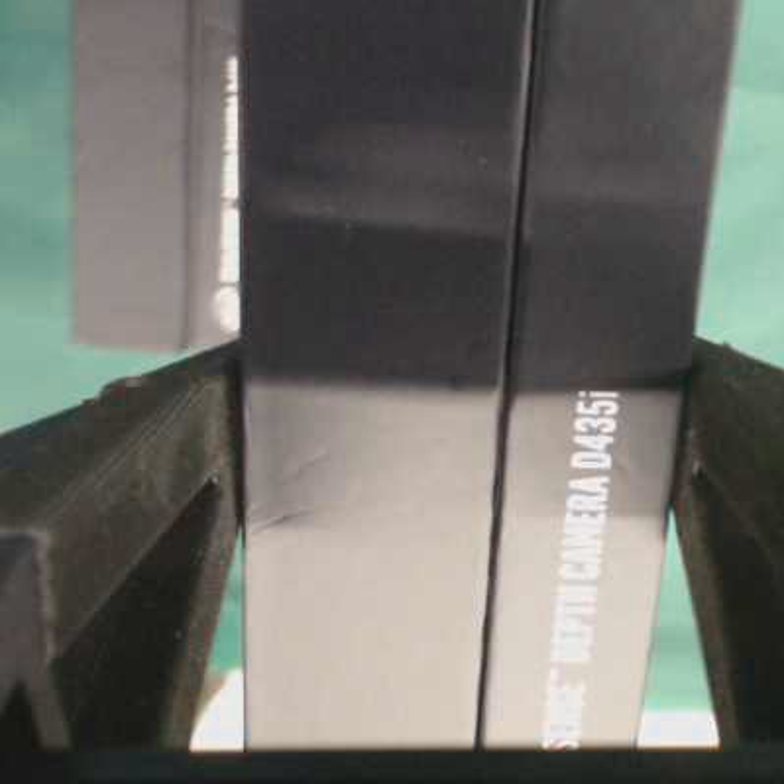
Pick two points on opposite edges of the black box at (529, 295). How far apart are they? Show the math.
Physical span ≈ 4.9 cm
Endpoints: (242, 295), (698, 295)
Span in the image = 698 - 242 = 456 px
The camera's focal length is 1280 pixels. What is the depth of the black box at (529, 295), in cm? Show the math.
Distance from the camera = focal length · physical span / span in the image = 1280 · 4.9 / 456 = 13.8 cm
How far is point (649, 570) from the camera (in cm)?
15.1
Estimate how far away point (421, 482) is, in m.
0.146
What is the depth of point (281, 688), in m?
0.158
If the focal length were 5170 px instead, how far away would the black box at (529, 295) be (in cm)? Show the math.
Distance from the camera = focal length · physical span / span in the image = 5170 · 4.9 / 456 = 55.6 cm
